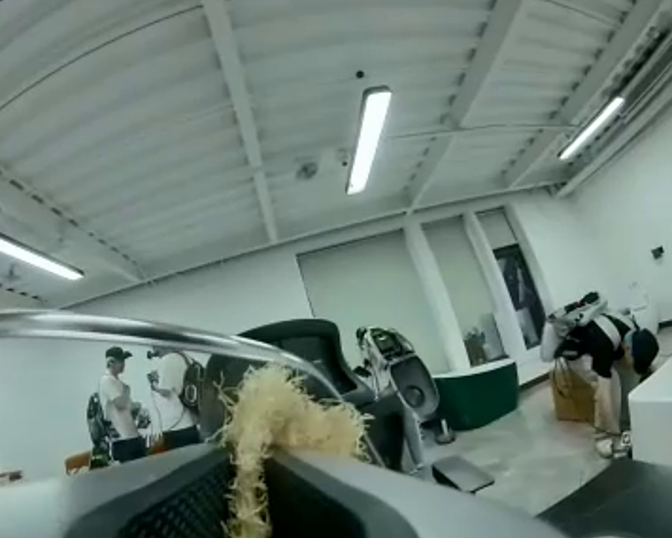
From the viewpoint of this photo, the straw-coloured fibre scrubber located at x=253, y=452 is 0.09m away.
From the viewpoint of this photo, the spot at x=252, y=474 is 0.09m away.
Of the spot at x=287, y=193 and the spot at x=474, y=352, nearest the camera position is the spot at x=287, y=193.
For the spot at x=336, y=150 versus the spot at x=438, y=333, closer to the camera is the spot at x=336, y=150.
